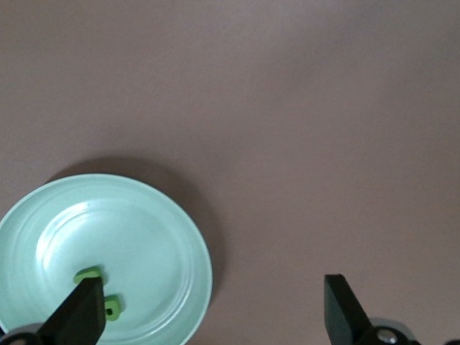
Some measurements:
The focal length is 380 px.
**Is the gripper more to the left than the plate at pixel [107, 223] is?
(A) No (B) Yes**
(A)

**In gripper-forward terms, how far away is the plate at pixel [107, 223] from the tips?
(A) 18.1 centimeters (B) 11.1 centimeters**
(A)

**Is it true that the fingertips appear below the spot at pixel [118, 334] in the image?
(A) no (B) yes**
(A)

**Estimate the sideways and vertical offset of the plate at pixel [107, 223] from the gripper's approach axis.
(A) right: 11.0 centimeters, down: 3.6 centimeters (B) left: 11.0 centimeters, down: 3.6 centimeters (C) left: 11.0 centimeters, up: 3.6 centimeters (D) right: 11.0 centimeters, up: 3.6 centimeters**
(B)

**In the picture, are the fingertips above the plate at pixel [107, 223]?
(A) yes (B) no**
(B)

